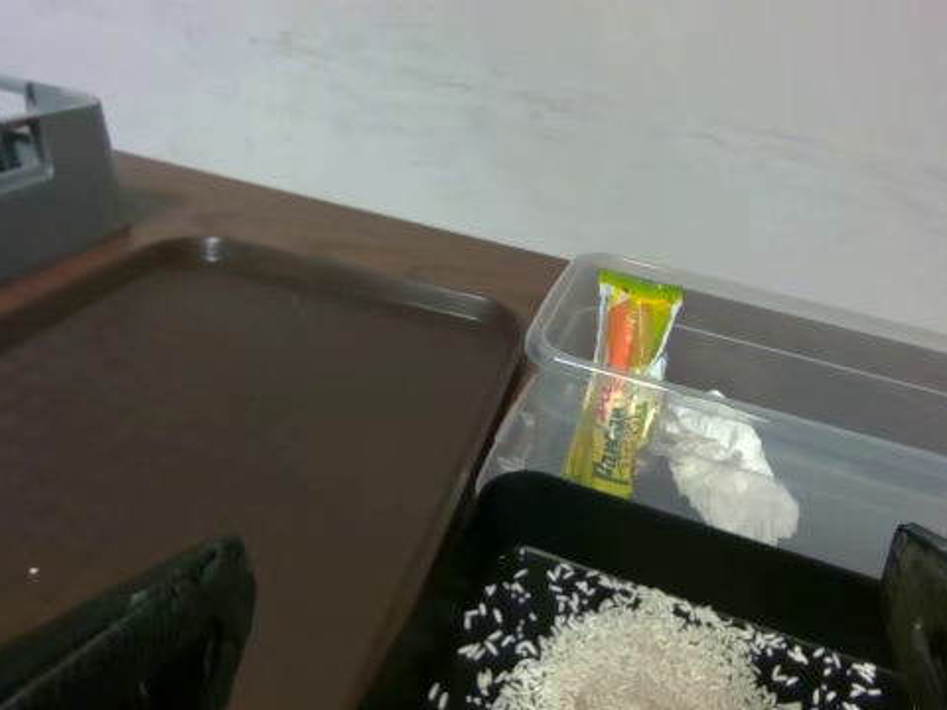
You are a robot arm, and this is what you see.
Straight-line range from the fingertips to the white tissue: 25.0 cm.
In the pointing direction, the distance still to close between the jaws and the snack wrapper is 25.8 cm.
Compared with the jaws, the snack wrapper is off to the right.
